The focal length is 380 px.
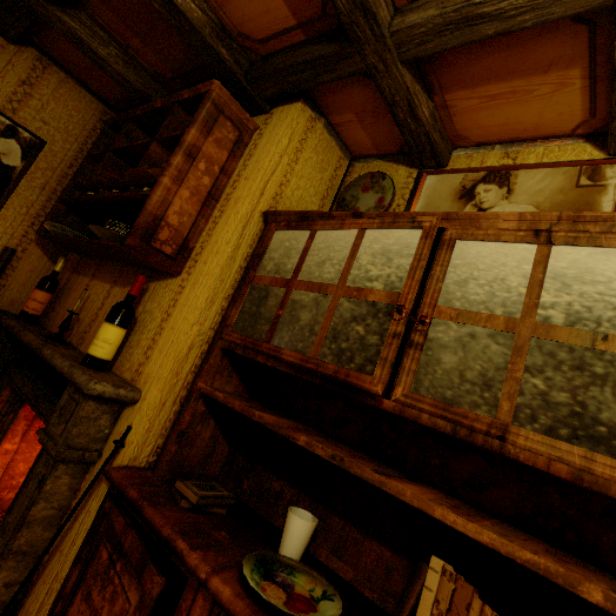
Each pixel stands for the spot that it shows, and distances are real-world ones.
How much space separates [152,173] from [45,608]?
183cm

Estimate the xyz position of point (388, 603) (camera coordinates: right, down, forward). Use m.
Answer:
(0.26, 0.93, 1.25)

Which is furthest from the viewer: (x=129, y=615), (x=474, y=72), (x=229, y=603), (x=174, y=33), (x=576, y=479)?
(x=174, y=33)

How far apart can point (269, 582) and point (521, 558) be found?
26.7 inches

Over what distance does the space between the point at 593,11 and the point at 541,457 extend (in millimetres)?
1286

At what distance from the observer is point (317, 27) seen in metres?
1.56

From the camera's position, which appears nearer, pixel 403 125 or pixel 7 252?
pixel 403 125

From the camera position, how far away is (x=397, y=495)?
1.03 metres

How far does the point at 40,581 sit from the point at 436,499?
1552 mm

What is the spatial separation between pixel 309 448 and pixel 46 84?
9.95 feet

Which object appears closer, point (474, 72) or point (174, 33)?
point (474, 72)

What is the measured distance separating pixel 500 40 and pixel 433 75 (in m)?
0.30

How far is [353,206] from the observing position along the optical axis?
217 centimetres

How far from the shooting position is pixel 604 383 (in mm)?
861

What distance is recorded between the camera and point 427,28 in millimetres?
1275

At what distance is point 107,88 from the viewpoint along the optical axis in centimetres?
269

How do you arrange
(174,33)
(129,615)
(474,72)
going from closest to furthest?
1. (129,615)
2. (474,72)
3. (174,33)

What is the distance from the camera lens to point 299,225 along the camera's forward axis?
5.43ft

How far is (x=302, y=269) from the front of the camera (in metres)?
1.53

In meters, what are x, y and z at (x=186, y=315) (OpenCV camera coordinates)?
(-0.54, 0.03, 1.71)

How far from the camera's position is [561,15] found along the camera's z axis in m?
1.08

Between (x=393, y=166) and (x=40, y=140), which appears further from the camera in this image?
(x=40, y=140)

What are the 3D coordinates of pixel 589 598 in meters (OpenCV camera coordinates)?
(0.55, 0.57, 0.76)
